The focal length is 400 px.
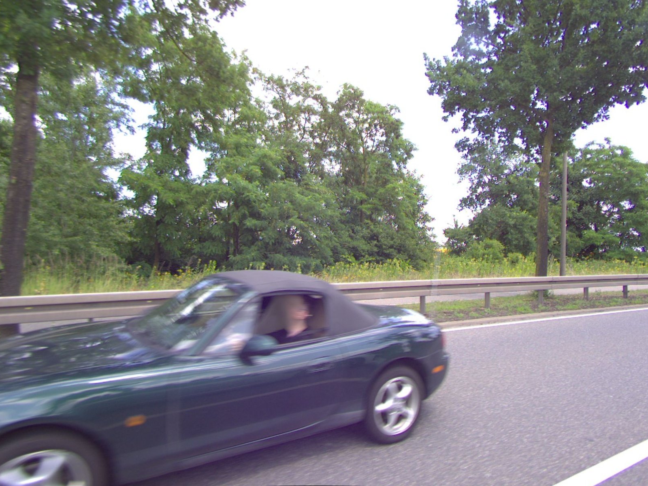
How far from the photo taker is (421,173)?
103 feet

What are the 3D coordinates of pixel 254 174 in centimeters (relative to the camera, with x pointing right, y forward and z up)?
(-303, 1735, 287)

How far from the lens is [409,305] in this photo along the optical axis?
3528 millimetres

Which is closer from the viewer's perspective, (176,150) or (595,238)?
(176,150)

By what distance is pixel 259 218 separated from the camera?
53.3ft

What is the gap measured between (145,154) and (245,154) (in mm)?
4390

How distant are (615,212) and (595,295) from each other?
31.9 meters

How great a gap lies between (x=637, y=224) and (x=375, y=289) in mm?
36814

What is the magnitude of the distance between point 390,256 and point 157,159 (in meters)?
13.0

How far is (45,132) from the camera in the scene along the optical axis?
1195cm

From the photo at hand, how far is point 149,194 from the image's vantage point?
16648 millimetres

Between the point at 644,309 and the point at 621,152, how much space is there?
3126cm

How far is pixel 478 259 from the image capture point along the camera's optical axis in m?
21.7

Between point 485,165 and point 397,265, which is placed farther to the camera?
point 485,165

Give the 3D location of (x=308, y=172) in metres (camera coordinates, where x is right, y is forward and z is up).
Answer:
(-0.83, 20.75, 3.50)

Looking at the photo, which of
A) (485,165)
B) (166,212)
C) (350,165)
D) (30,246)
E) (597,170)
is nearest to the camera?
(30,246)

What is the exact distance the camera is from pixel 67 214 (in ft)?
43.2

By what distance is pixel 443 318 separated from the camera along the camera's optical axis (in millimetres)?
3417

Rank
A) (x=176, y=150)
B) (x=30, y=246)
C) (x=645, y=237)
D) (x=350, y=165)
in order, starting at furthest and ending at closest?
(x=645, y=237), (x=350, y=165), (x=176, y=150), (x=30, y=246)

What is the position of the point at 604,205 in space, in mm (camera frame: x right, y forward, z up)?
(23324, 33623, 2959)

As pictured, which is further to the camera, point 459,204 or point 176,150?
point 459,204

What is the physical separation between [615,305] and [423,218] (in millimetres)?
22649

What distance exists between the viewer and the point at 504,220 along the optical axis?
27867mm
